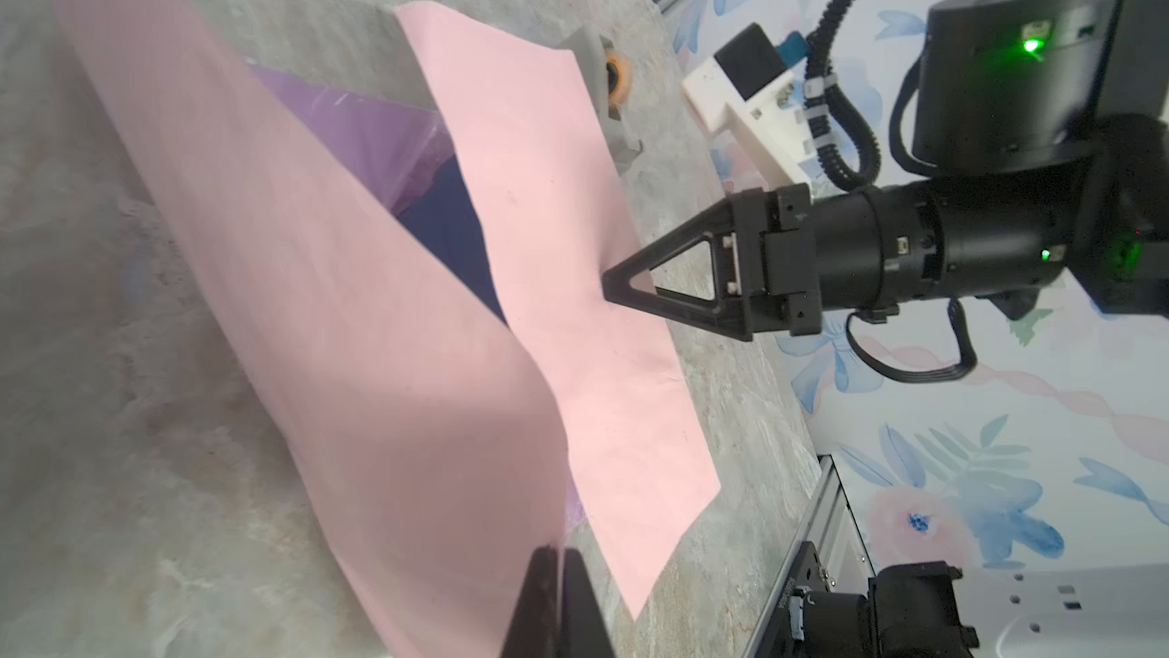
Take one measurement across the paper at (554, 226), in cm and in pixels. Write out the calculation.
True size ≈ 26.6 cm
Opposite edges: (482, 23), (671, 554)
Size in pixels = √((671 − 482)² + (554 − 23)²) = 564 px
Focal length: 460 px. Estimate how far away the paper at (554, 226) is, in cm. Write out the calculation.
Depth = focal length × true size / size in pixels = 460 × 26.6 / 564 = 21.7 cm
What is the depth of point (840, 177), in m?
0.24
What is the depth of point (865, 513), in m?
0.68
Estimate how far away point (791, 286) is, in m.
0.21
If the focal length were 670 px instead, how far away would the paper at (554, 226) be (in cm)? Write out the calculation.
Depth = focal length × true size / size in pixels = 670 × 26.6 / 564 = 31.6 cm
